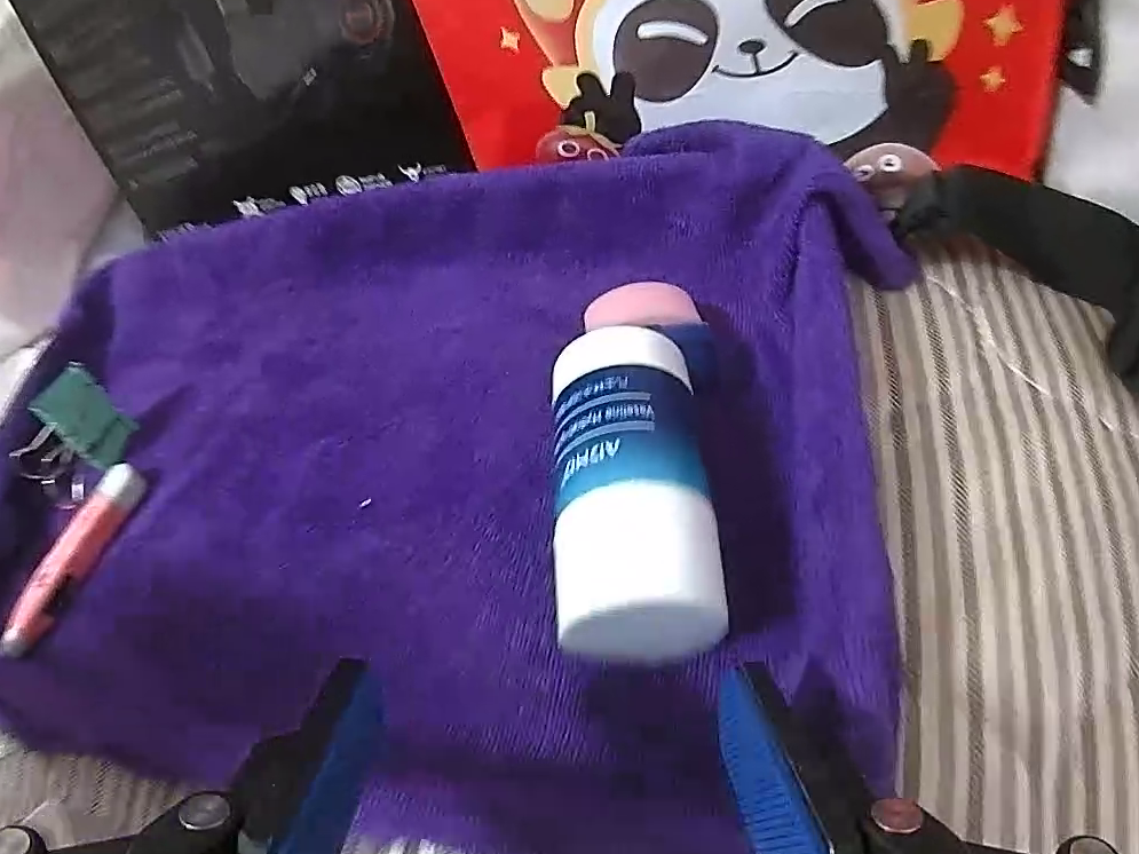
Considering only horizontal position, should the purple towel at pixel (335,376) be moved right or left to be centred in the frame?
right

Does the purple towel at pixel (335,376) appear to the left or to the right of the blue-and-white Vaseline tube in the frame?
left

Quick check: is the blue-and-white Vaseline tube narrow enough for fingers that open to 8 cm? Answer yes or no.
Yes.

vertically in the picture, does the purple towel at pixel (335,376) go down or up to reach the blue-and-white Vaseline tube?
down

With the camera as the reference point, is the blue-and-white Vaseline tube closer or farther than the purple towel at pixel (335,376)?
closer

